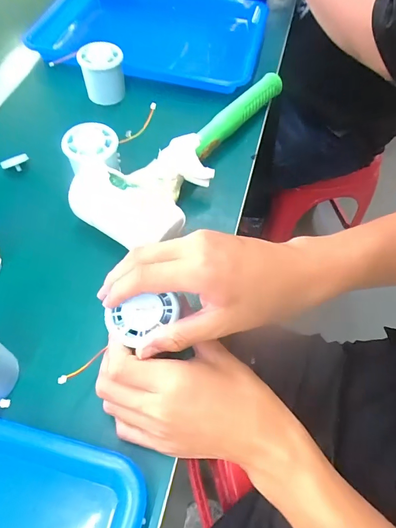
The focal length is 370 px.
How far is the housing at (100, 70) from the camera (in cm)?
48.8
